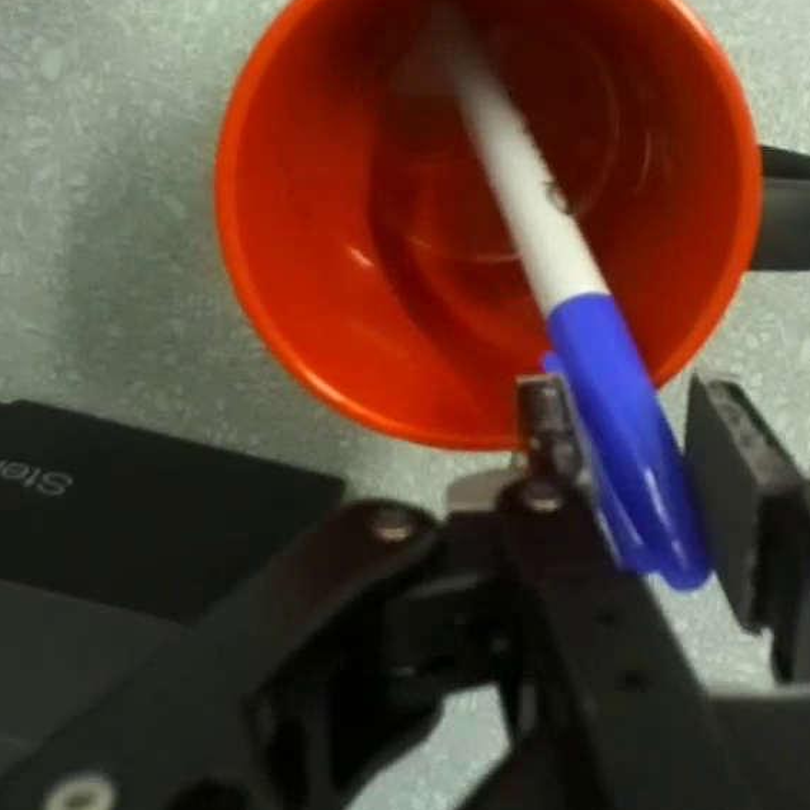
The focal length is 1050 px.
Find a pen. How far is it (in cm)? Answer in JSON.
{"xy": [536, 217], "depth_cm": 18.6}
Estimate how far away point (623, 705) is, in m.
0.085
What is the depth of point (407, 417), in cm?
18.2
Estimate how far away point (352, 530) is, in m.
0.118
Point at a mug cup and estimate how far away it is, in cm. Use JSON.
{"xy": [317, 217], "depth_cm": 20.9}
